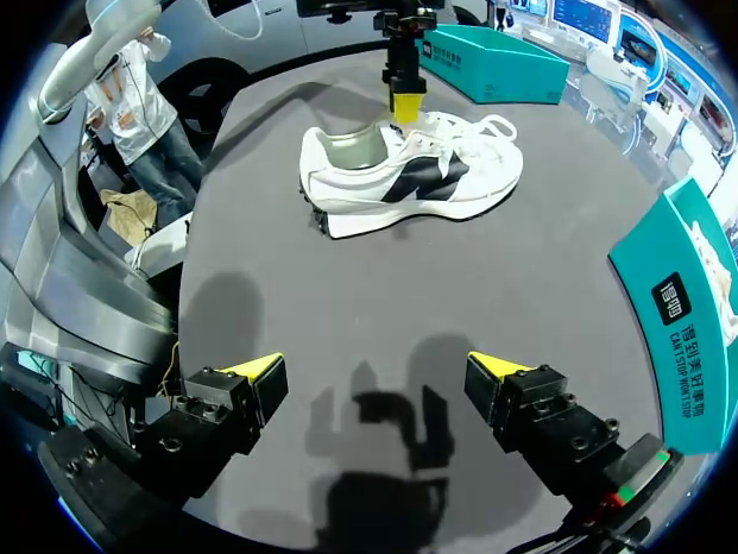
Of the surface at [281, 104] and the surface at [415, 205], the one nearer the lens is the surface at [415, 205].
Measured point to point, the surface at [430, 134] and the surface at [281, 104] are 53.9 cm apart.
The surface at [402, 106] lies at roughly 18.7 cm from the camera.
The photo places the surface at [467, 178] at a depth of 25.5 cm.
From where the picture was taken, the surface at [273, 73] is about 157.3 cm away.
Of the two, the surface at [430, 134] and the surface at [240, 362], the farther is the surface at [240, 362].
